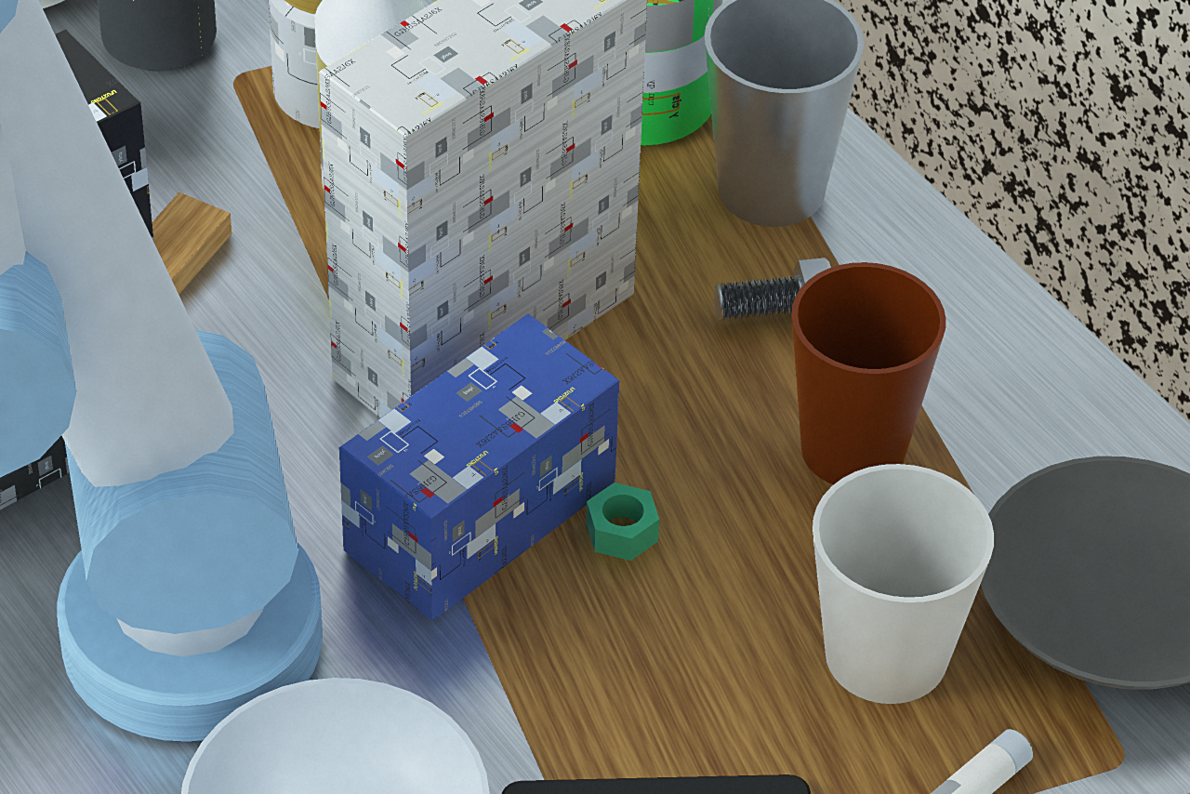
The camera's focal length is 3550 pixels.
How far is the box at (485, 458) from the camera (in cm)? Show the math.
Actual size ≈ 15.3 cm
Edges: (353, 558), (604, 369)
Apparent size = √((604 − 353)² + (558 − 369)²) = 314 px
Distance = focal length × actual size ÷ apparent size = 3550 × 15.3 ÷ 314 = 173.0 cm
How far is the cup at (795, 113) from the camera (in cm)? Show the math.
Actual size ≈ 7.0 cm
Edges: (711, 113), (845, 113)
Apparent size = 845 − 711 = 134 px
Distance = focal length × actual size ÷ apparent size = 3550 × 7.0 ÷ 134 = 185.4 cm
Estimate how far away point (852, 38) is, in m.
1.844
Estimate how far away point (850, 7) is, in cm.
253.5
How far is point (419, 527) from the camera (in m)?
1.661
